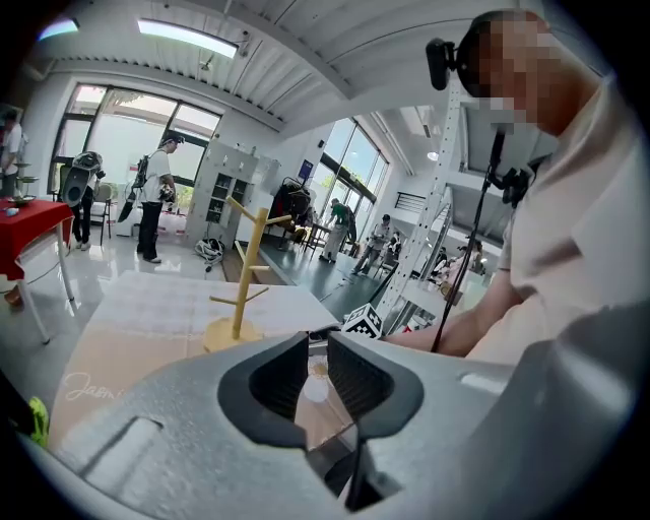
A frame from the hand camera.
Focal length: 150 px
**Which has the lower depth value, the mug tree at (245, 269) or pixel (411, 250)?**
the mug tree at (245, 269)

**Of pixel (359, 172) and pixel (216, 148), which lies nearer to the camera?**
pixel (216, 148)

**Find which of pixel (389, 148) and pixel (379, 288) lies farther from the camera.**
pixel (389, 148)

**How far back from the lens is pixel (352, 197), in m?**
around 5.18 m

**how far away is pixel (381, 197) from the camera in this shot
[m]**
around 5.34 m

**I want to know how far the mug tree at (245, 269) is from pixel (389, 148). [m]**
around 6.49 m

